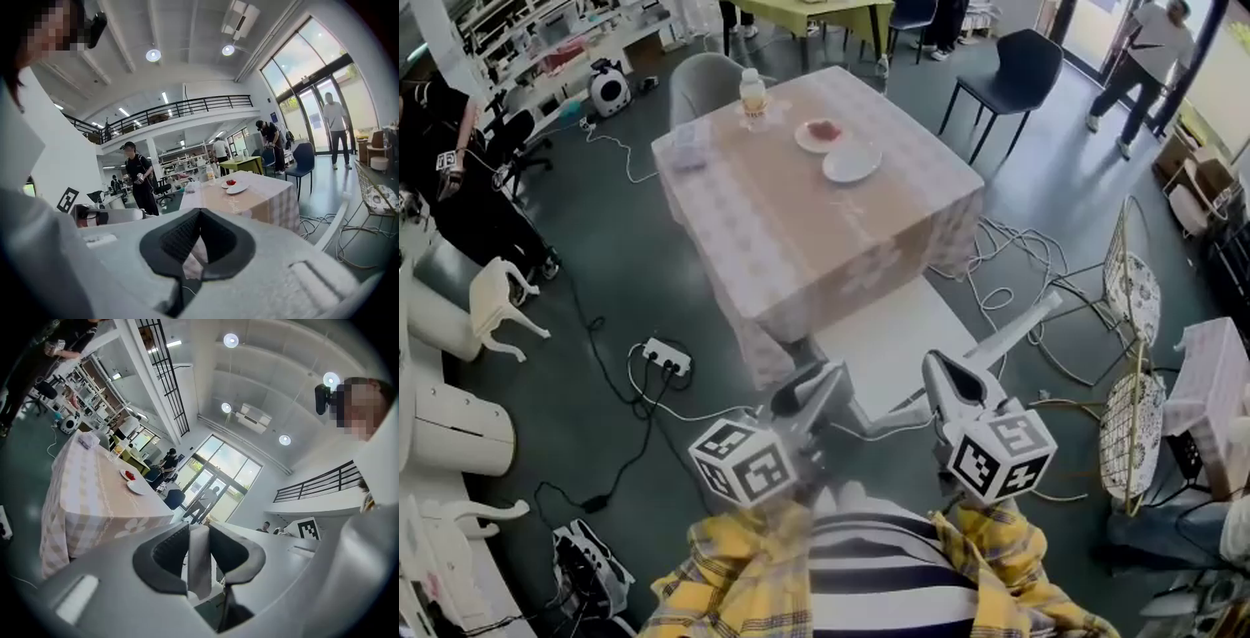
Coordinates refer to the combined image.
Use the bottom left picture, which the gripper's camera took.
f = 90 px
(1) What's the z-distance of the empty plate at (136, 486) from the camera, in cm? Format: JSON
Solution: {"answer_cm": 54.7}
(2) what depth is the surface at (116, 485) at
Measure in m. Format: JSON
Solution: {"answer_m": 0.384}
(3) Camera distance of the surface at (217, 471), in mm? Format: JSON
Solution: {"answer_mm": 4784}
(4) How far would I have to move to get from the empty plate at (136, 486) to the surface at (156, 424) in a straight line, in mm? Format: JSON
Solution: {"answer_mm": 5228}
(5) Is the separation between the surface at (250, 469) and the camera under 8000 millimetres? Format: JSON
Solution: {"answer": true}
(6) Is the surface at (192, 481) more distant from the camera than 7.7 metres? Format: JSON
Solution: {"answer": false}
